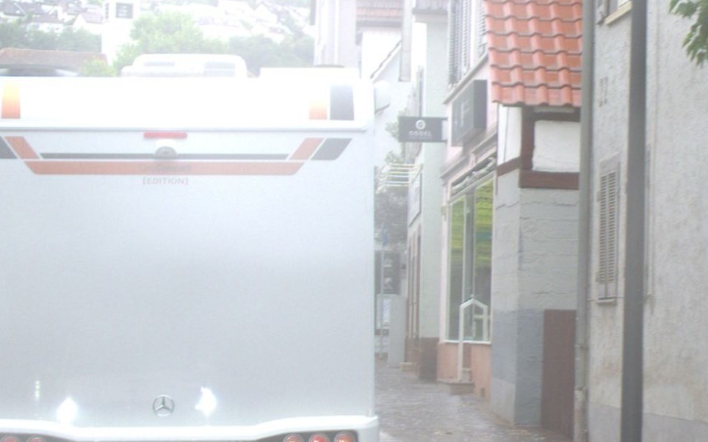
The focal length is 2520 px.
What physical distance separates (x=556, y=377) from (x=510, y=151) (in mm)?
6230

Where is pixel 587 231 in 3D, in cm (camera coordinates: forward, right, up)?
(2797, 261, -12)

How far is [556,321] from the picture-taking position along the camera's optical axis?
2794 cm

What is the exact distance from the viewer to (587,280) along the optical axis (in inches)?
1101

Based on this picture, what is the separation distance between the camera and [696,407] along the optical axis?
19.3 metres

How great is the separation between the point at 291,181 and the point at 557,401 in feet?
50.5

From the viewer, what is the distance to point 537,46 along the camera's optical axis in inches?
1135

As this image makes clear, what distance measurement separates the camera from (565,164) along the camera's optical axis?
1101 inches

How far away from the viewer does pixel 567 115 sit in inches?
1102

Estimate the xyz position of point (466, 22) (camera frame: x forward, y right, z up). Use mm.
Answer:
(44305, 1965, 3466)

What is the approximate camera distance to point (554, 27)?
2929 centimetres

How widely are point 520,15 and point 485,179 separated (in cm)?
894

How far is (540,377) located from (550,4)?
15.1 ft

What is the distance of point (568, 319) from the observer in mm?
27963

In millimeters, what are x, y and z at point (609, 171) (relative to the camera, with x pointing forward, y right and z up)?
(22966, 2337, 452)

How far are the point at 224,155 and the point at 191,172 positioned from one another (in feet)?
0.64

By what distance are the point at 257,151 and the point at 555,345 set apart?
1537cm

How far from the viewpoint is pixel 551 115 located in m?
27.9
